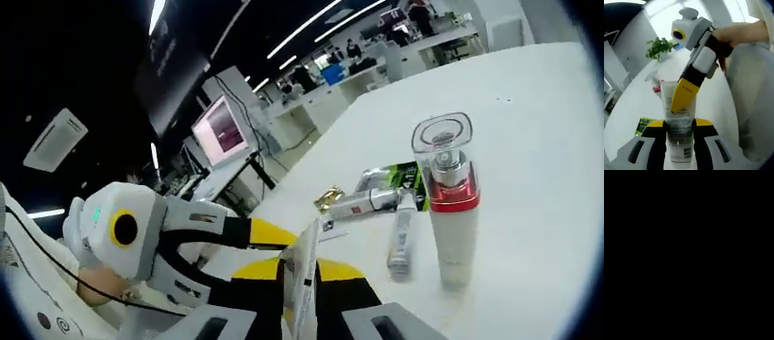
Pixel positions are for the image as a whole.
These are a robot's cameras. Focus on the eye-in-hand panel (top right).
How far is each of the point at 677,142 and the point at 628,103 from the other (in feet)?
2.070

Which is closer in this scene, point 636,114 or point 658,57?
point 636,114

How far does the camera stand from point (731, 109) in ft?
0.668

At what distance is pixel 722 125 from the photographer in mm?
179

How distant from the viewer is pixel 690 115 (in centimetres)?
10.6

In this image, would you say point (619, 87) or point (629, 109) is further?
point (619, 87)

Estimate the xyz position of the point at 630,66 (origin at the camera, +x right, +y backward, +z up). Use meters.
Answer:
(-2.648, -2.648, 0.893)

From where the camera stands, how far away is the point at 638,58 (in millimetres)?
2434

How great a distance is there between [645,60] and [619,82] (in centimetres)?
134.5

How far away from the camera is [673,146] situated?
9.5cm

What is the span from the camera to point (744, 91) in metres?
0.204

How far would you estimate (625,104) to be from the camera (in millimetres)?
485

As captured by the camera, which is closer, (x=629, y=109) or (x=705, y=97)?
(x=705, y=97)

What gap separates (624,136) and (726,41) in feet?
1.935

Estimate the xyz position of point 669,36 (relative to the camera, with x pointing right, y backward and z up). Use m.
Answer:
(-0.564, -1.976, 1.557)

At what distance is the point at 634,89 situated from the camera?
64.7cm

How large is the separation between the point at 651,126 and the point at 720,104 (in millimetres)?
216
